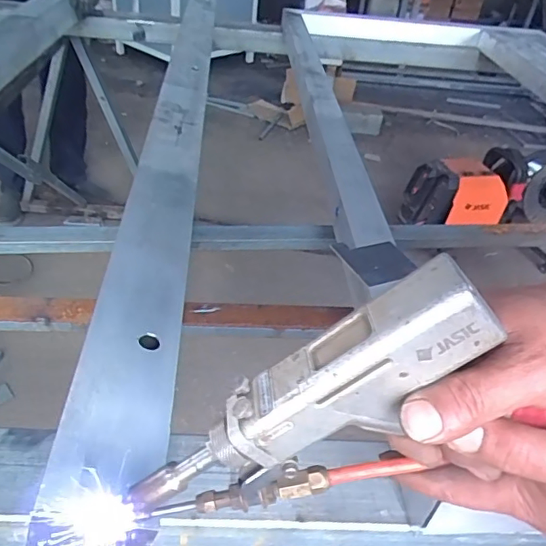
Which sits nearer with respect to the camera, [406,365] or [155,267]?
[406,365]

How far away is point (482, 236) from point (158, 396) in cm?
67.1

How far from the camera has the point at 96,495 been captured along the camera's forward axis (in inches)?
12.24

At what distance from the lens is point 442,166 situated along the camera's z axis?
6.828ft

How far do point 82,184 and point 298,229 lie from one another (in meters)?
1.844

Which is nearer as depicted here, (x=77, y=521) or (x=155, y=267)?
(x=77, y=521)

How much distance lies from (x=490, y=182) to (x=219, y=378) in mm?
1293

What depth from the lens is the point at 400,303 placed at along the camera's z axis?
0.227 m

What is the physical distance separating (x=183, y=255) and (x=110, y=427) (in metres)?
0.205

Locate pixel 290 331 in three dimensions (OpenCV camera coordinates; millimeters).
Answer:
(21, 71, 625)

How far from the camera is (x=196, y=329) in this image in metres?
0.616

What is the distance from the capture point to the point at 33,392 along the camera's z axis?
5.022 ft

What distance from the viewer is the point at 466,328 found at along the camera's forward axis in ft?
0.714

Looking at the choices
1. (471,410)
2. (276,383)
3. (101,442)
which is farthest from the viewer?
(101,442)

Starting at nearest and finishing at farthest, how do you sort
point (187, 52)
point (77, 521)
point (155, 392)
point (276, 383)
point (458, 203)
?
1. point (276, 383)
2. point (77, 521)
3. point (155, 392)
4. point (187, 52)
5. point (458, 203)

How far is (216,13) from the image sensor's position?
148.4cm

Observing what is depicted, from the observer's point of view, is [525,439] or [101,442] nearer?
[525,439]

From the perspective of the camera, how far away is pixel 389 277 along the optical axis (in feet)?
1.808

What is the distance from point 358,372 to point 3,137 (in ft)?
5.998

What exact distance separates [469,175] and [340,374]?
1.979 metres

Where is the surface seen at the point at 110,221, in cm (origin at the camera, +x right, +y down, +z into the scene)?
(-70.9, -22.3, 224.5)

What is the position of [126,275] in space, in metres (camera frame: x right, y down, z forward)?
(-0.133, 0.002, 0.464)

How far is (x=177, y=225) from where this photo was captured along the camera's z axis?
0.560 m
